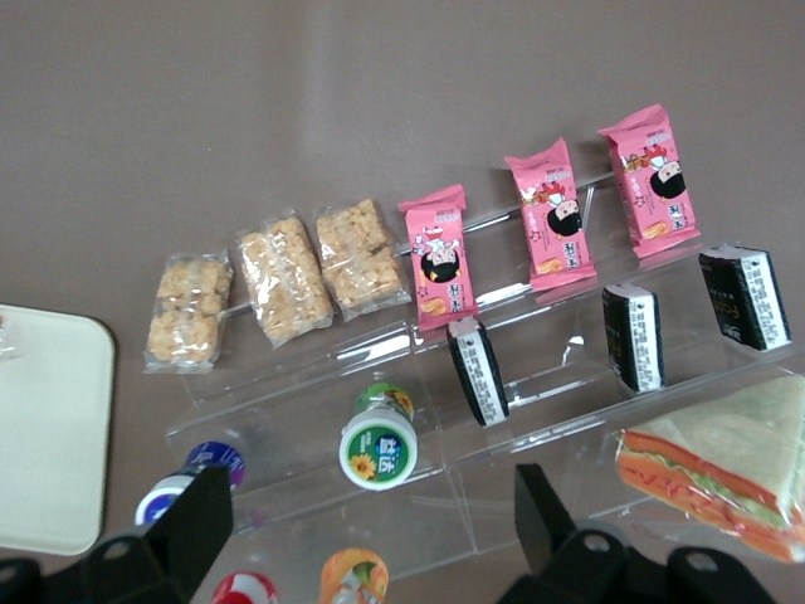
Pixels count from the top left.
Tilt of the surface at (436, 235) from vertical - 89°
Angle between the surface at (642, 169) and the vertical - 88°
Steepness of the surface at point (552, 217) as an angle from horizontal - 2°
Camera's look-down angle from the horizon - 83°
